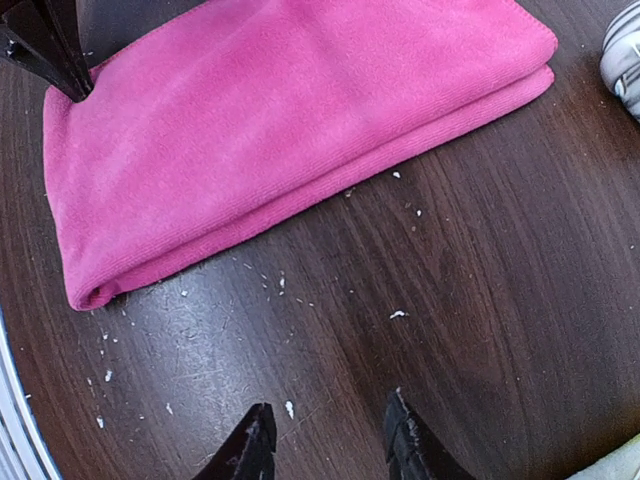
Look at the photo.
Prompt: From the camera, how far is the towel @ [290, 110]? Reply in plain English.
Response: Close to 15.2 cm.

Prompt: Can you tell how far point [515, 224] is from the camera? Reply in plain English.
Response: Somewhere near 15.6 cm.

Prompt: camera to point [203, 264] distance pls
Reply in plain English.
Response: 15.8 cm, roughly.

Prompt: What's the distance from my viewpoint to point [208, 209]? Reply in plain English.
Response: I'd estimate 14.4 cm.

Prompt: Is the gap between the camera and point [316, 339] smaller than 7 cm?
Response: no

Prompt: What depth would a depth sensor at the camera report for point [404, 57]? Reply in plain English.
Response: It's about 15.5 cm away.

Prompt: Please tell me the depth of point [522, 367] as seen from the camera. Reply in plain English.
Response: About 14.6 cm from the camera.

